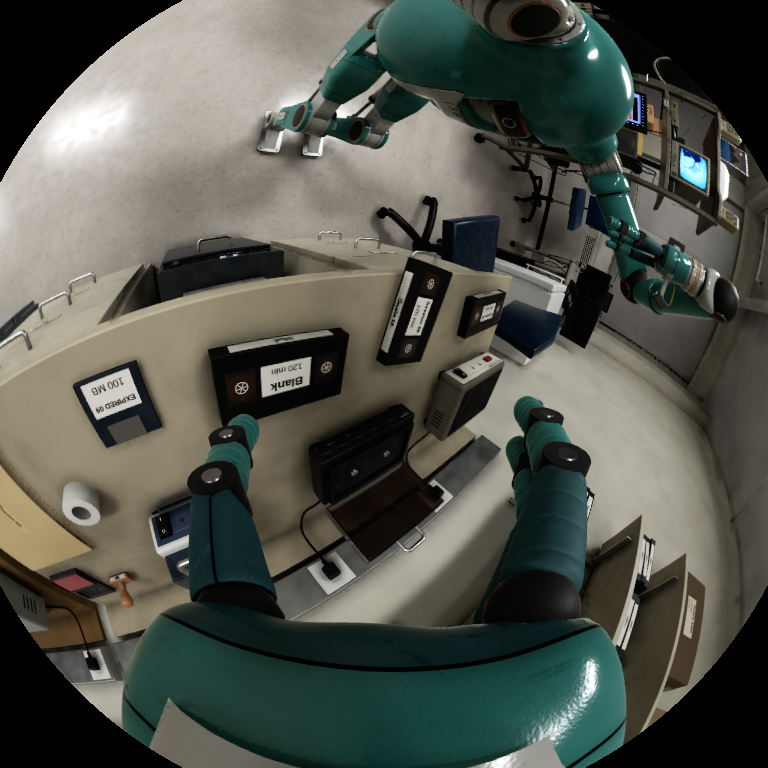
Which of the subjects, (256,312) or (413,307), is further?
(413,307)

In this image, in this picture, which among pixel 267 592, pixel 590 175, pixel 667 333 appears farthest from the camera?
pixel 667 333

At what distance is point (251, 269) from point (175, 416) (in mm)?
468

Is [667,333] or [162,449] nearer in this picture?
[162,449]

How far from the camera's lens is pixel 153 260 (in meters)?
0.647

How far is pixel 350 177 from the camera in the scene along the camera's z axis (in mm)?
1004

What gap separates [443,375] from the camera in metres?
0.642

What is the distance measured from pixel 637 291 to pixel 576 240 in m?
3.242

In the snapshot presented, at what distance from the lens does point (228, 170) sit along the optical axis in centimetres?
64.8

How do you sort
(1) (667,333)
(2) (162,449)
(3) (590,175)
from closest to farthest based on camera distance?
(2) (162,449) → (3) (590,175) → (1) (667,333)

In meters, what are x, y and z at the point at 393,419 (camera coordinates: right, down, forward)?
(0.020, 0.074, 0.539)

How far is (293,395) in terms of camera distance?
342 mm

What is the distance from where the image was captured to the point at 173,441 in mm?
260

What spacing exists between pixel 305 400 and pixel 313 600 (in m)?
0.469

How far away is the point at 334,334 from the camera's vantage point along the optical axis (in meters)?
0.342

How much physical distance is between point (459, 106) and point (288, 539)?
3.306ft

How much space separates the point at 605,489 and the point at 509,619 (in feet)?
4.277

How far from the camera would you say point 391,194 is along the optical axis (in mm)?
1207

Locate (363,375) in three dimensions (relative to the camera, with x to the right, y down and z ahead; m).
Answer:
(-0.036, -0.015, 0.463)

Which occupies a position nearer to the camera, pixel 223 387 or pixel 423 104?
pixel 223 387

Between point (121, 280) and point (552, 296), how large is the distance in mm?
1947

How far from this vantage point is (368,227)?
1253mm

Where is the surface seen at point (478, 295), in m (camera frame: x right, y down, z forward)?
(0.227, -0.213, 0.576)
